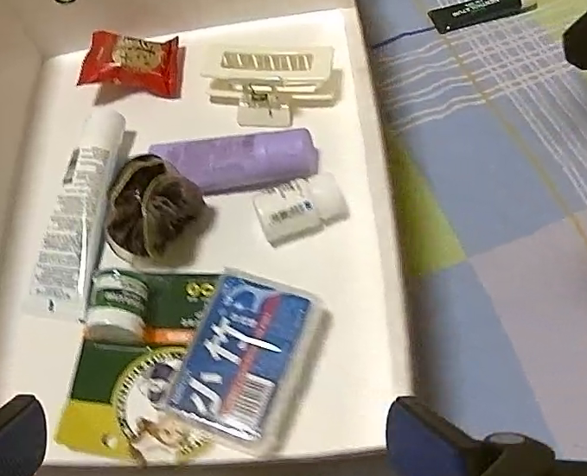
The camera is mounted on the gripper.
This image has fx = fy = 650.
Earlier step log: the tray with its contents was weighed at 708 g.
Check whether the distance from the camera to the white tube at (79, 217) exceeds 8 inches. yes
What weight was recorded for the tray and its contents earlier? The recorded weight was 708 g.
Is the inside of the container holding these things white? Yes, it's white.
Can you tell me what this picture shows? It shows a white tray or drawer holding small everyday items such as tubes, a hair clip, a scrunchie and packets, next to a patterned cloth.
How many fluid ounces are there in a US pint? There are 16 US fluid ounces in a US pint.
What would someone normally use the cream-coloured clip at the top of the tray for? It is normally used to hold hair in place.
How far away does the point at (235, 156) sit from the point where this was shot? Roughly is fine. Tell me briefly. The point at (235, 156) sits about 15 inches away.
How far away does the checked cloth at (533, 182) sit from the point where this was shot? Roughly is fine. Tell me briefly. Somewhere near 15 inches.
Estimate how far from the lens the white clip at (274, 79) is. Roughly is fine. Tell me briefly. That's 16 inches.
